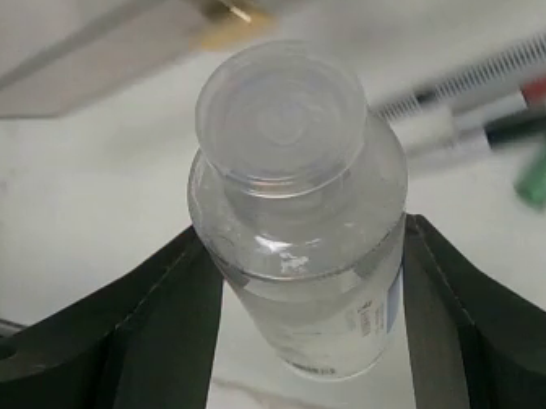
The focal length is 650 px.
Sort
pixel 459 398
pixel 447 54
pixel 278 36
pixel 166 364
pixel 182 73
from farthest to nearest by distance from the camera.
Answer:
pixel 182 73
pixel 278 36
pixel 447 54
pixel 166 364
pixel 459 398

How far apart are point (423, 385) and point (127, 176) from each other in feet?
1.327

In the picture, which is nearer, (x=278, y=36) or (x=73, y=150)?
(x=278, y=36)

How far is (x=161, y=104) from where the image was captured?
0.469m

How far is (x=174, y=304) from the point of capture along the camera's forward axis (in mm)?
106

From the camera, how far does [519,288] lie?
1.123ft

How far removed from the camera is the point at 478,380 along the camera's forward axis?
6.9 cm

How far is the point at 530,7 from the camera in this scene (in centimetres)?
32.8

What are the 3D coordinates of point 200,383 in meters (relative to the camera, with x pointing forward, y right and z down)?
(0.126, -0.013, 0.034)

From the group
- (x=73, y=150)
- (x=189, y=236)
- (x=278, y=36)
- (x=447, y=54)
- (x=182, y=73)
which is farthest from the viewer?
(x=73, y=150)

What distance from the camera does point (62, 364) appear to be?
0.238 ft

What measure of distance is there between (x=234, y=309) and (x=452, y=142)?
187 millimetres

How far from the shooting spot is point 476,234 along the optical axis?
352 mm

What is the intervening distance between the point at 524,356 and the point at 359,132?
0.142ft

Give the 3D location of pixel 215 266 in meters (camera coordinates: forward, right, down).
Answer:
(0.136, -0.012, 0.013)

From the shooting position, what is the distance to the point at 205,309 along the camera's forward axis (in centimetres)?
13.0

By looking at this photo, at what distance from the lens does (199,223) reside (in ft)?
0.406

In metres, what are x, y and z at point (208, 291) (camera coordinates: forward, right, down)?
(0.133, -0.013, 0.017)

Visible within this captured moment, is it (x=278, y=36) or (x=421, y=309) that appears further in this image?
(x=278, y=36)

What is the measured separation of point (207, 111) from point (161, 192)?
374mm

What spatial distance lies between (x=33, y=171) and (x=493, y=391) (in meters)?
0.532

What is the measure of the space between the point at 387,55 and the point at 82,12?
26.3cm

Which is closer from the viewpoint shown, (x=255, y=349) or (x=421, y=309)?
(x=421, y=309)
